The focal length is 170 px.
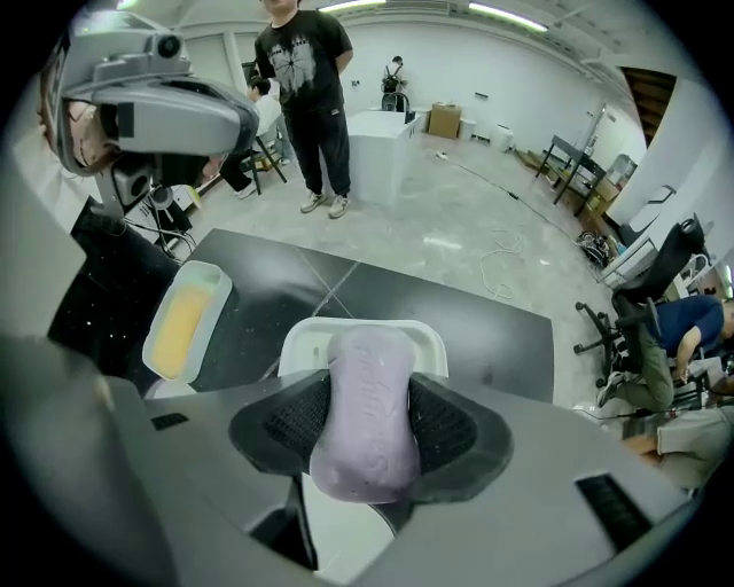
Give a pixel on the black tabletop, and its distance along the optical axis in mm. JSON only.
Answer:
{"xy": [459, 308], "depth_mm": 147}

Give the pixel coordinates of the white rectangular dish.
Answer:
(295, 342)

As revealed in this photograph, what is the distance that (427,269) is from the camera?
1091mm

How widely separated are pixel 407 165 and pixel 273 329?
7.431 ft

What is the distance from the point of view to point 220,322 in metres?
0.144

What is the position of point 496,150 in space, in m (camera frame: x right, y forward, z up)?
(2.689, 2.629, 2.915)

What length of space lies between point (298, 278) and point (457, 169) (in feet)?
8.711

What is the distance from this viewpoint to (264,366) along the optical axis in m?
0.127

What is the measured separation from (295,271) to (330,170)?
4.282 feet

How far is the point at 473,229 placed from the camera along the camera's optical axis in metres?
1.281

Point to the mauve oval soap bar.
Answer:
[368, 391]

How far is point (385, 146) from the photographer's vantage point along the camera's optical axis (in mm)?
1047

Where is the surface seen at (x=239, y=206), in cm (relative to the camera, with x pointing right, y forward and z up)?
(-151.5, 163.5, 93.7)

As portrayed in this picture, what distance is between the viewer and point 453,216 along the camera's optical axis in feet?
4.496

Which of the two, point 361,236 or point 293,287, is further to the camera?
point 361,236

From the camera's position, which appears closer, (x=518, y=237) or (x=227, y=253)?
(x=227, y=253)

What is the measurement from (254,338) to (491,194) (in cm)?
236.2

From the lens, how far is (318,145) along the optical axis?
106.3cm

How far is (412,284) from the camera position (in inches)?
6.32

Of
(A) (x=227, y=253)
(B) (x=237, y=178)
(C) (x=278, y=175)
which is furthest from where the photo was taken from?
(C) (x=278, y=175)
